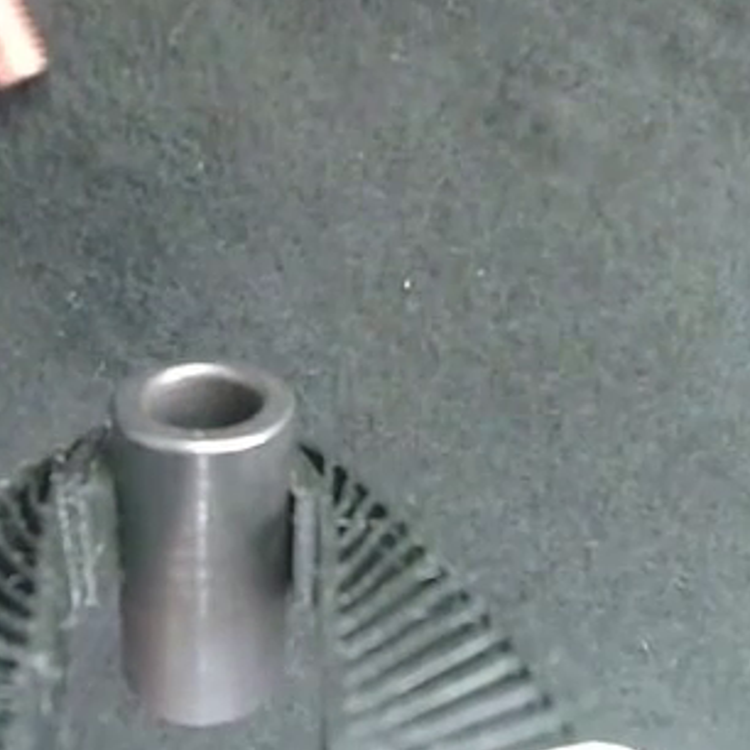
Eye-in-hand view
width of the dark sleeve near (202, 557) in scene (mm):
18
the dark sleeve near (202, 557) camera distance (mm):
113
